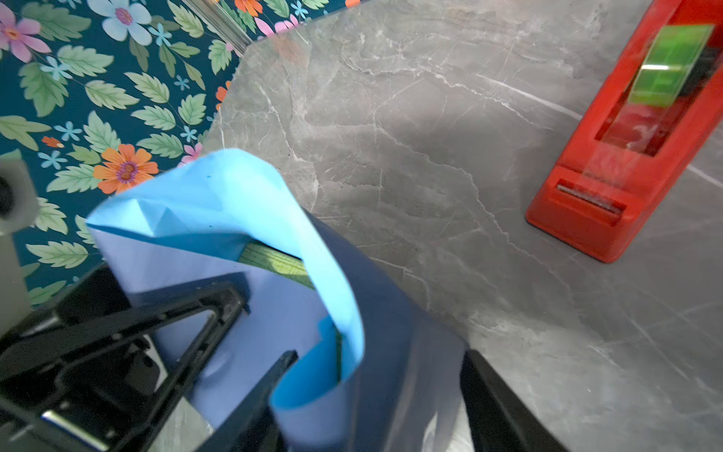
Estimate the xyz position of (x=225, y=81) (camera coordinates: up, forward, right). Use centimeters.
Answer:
(32.9, 64.3, -39.3)

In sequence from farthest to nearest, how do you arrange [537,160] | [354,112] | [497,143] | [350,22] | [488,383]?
[350,22]
[354,112]
[497,143]
[537,160]
[488,383]

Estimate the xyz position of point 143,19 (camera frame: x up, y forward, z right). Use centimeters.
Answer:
(37.3, 50.4, -47.5)

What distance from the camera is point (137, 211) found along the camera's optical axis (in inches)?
4.63

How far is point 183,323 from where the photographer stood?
0.430ft

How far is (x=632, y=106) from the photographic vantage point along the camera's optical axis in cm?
15.0

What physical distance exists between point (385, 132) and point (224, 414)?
27.9 centimetres

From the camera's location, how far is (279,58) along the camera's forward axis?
50.9 centimetres

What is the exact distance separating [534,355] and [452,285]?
7.1cm

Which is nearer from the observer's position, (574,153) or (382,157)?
(574,153)

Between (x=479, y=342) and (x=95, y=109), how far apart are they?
2.373 ft

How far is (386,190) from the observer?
284 mm

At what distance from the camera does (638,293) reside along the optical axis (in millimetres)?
164

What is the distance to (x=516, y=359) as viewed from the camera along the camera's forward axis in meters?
0.18

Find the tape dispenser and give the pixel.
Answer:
[626, 156]

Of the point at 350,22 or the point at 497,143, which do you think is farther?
the point at 350,22

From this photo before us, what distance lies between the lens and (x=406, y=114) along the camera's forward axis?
0.998ft
